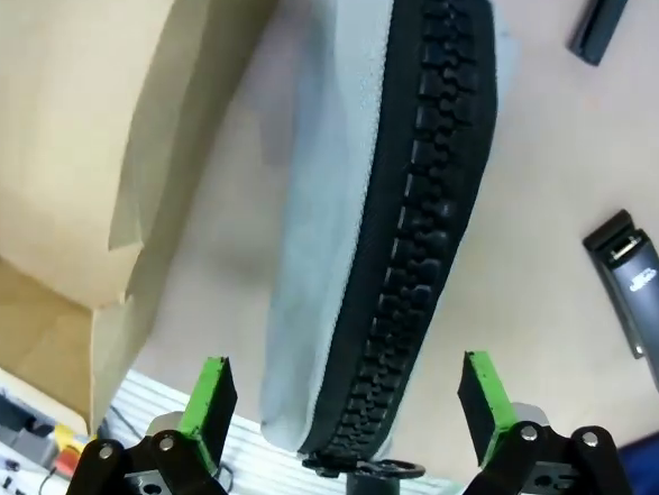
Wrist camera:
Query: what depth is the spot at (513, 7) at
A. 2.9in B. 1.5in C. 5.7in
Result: C. 5.7in
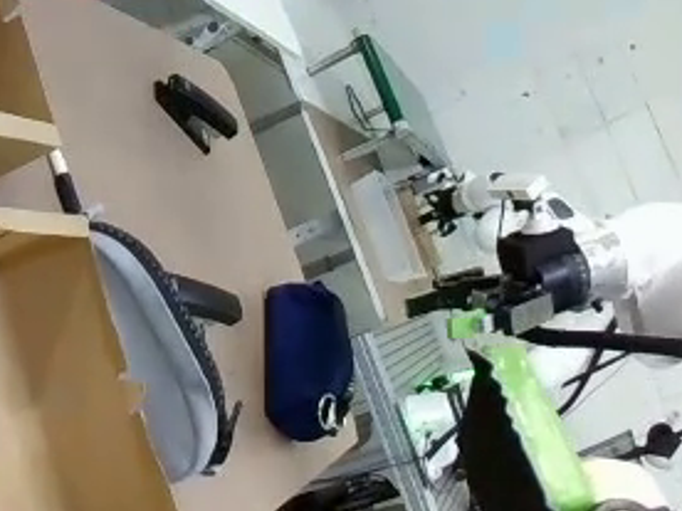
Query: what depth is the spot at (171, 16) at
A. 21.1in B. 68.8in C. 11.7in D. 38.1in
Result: B. 68.8in
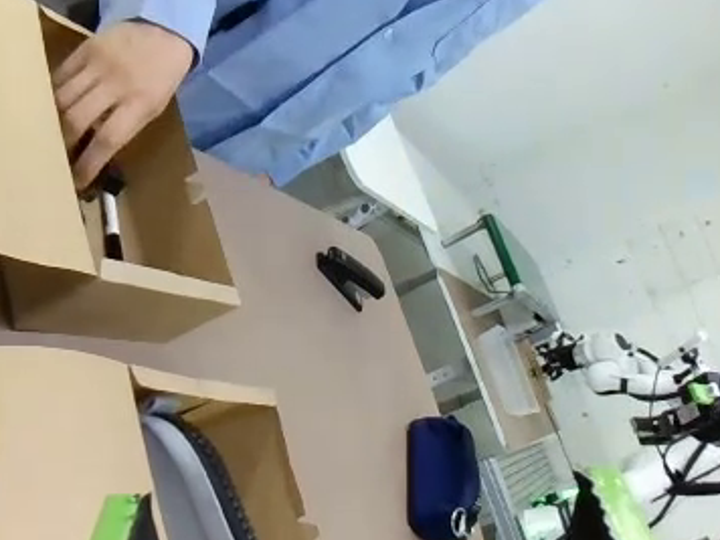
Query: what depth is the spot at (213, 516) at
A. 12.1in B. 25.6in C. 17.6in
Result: C. 17.6in
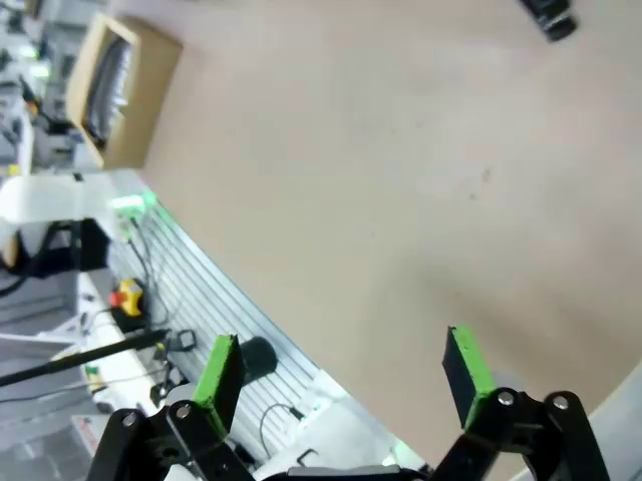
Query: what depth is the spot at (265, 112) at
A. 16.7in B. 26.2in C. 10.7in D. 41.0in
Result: A. 16.7in
